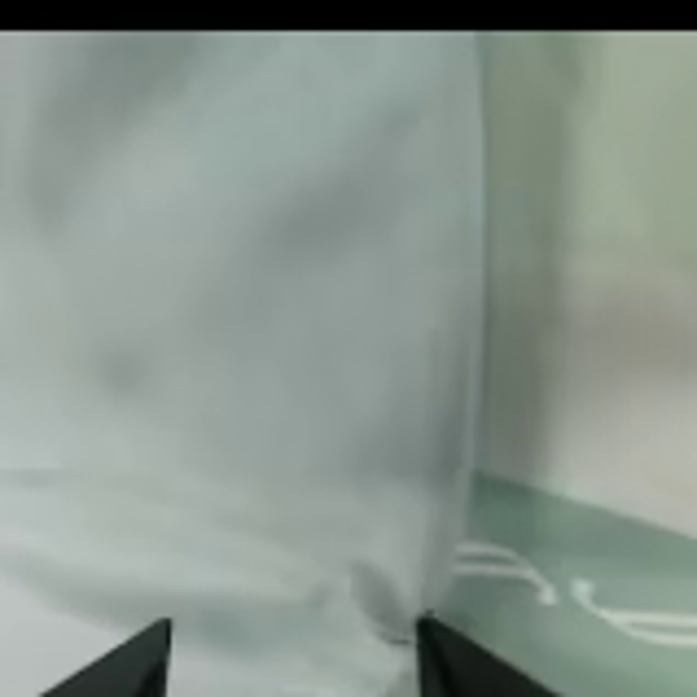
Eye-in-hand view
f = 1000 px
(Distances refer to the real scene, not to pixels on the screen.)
Query: how far away is point (615,405) from point (572,659)
Tell me briefly.
Result: It's about 2.2 inches.
Query: What's the range from the camera to point (471,116)? Tell me briefly.
Result: Around 5.1 inches.
Query: how far away is point (615,405) from the camera in this shot
Tell me briefly.
Result: The camera is 5.6 inches from point (615,405).
Query: point (572,659) further than 20 inches from cam
Yes or no?
Result: no
Query: How far is point (471,116) away from point (523,76)? Tell me briefly.
Result: About 0.4 inches.
